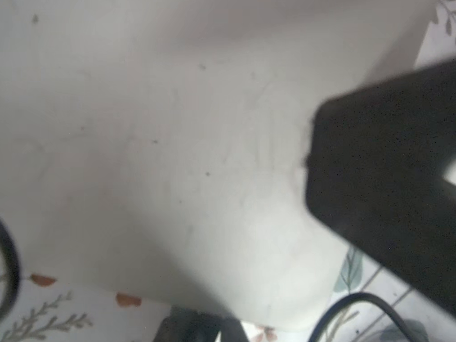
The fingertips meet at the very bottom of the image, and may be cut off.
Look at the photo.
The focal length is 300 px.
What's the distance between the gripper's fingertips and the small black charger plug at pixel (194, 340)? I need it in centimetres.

1.0 centimetres

